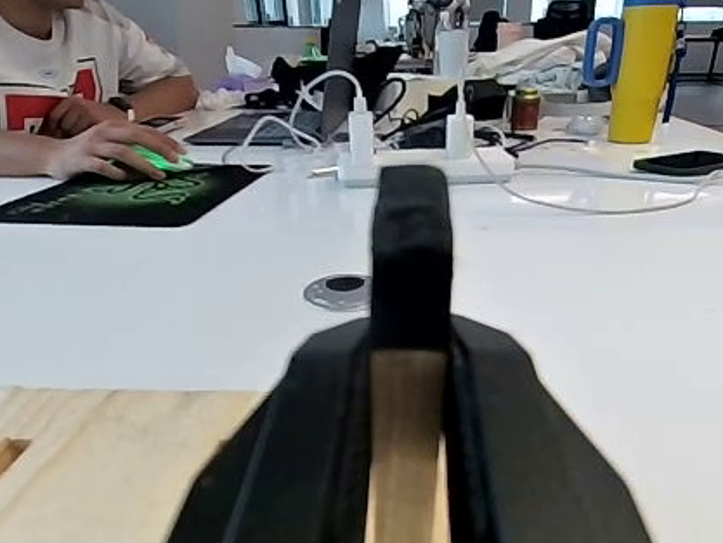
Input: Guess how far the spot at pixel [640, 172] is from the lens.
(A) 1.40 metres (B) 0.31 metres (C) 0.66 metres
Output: (C) 0.66 metres
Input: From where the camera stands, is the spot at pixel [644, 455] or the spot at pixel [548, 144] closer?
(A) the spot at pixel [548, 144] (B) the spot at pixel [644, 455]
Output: (B) the spot at pixel [644, 455]
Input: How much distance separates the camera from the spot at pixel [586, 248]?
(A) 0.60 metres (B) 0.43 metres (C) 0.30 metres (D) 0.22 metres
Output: (B) 0.43 metres
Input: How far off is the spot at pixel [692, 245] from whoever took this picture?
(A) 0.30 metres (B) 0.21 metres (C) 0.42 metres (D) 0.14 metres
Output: (C) 0.42 metres
